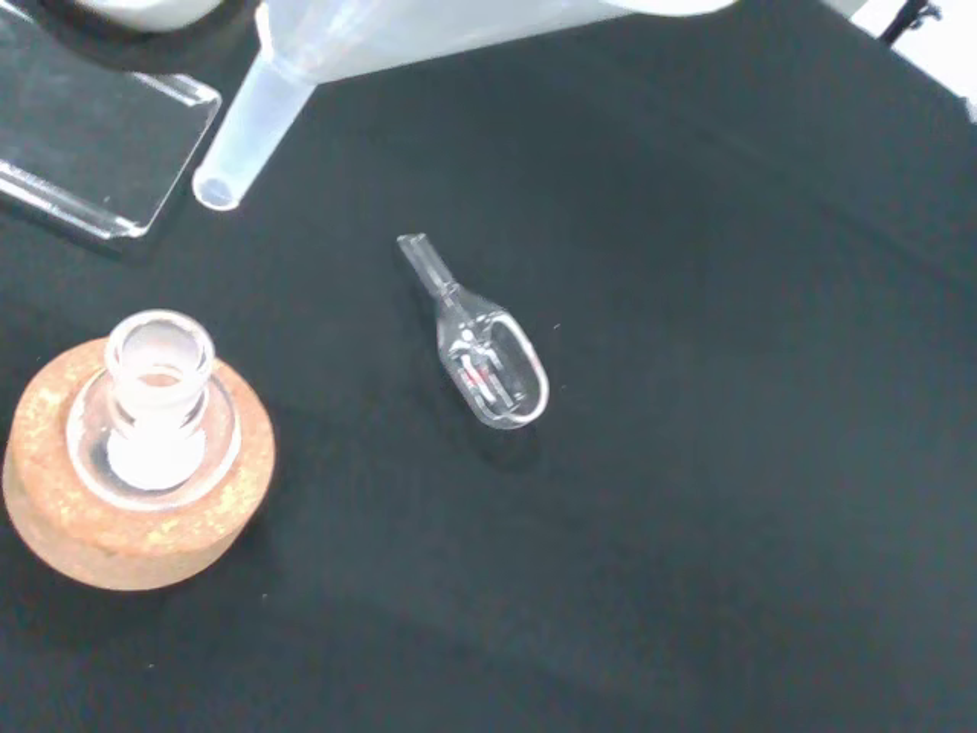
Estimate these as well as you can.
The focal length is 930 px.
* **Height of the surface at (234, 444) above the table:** 3.6 cm.
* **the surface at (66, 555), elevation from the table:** 1.6 cm.
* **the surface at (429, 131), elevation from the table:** 0.0 cm.
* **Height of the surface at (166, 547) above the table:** 3.0 cm.
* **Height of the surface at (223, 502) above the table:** 3.1 cm.
